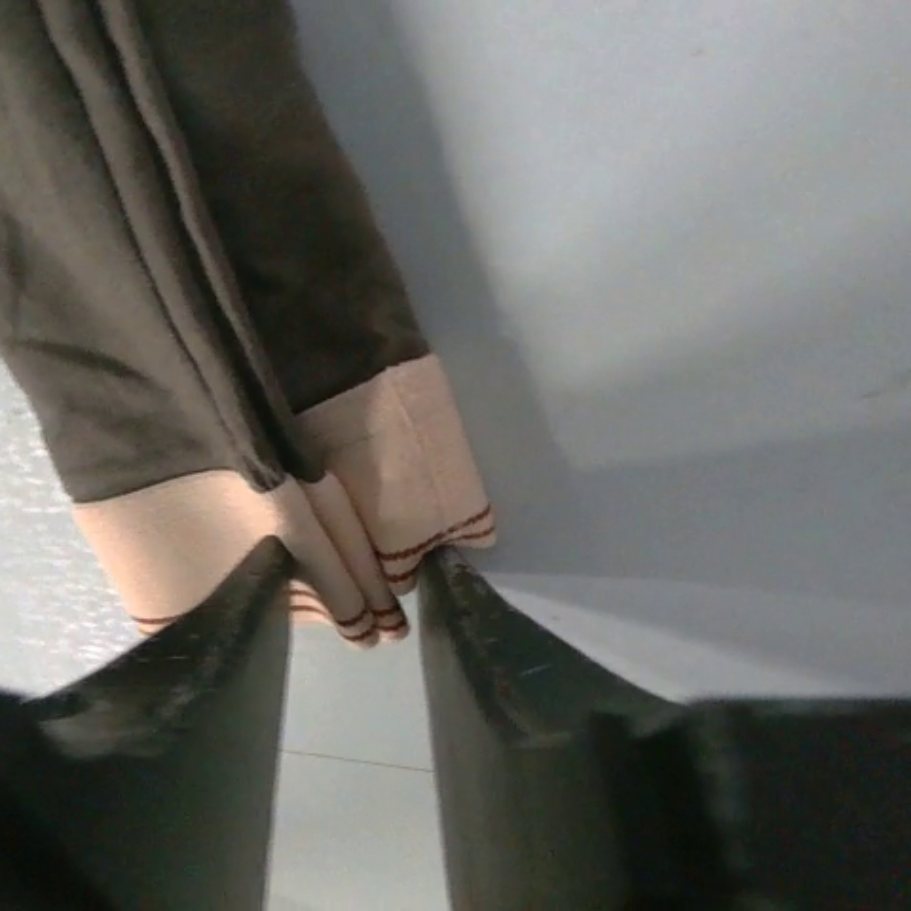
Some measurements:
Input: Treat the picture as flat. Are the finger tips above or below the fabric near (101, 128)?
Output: Below.
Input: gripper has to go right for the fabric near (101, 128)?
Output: No.
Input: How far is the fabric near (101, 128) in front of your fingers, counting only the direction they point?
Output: 3.6 centimeters.
